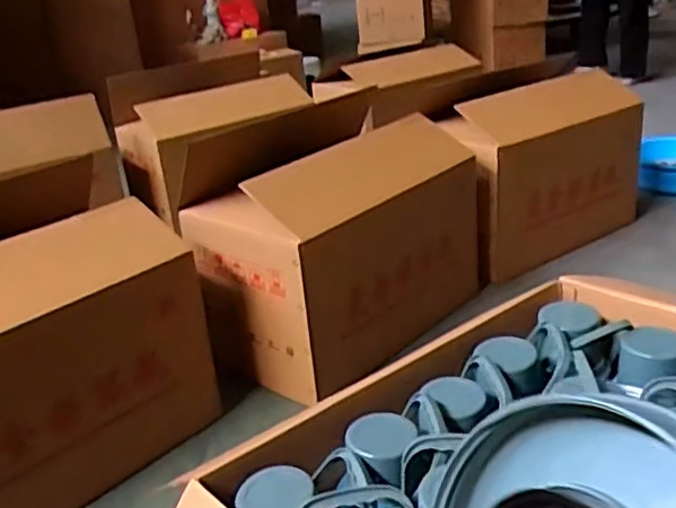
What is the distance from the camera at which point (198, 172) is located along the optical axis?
155.5 cm

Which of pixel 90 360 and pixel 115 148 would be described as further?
pixel 115 148

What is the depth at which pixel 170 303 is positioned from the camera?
139.6 cm

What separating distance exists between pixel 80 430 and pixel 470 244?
1.055m

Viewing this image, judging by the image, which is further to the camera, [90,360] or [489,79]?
[489,79]

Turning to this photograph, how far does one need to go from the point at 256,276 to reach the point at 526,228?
0.861m

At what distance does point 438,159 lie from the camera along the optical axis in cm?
172.8

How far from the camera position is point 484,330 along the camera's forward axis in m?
1.056

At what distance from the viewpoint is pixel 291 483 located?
2.700 ft

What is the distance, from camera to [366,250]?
155.1cm

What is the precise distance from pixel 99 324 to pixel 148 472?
1.056ft

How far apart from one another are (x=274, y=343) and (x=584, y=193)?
108.6 centimetres

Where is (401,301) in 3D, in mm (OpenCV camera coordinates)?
(148, 112, 1668)

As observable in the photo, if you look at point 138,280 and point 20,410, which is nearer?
point 20,410

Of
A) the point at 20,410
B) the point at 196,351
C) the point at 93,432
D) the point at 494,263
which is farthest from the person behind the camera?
the point at 494,263

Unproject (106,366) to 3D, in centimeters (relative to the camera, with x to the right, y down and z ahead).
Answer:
(-42.7, 20.7, 130.9)

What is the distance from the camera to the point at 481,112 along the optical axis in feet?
6.302

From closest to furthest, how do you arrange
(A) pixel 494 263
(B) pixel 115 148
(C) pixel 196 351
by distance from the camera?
(C) pixel 196 351
(A) pixel 494 263
(B) pixel 115 148

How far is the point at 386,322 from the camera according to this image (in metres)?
1.640

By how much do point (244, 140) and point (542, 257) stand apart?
95.1 centimetres

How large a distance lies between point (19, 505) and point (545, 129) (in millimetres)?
1544

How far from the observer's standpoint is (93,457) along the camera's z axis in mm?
1333

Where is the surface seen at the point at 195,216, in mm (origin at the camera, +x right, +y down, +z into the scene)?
(-317, -84, 1581)
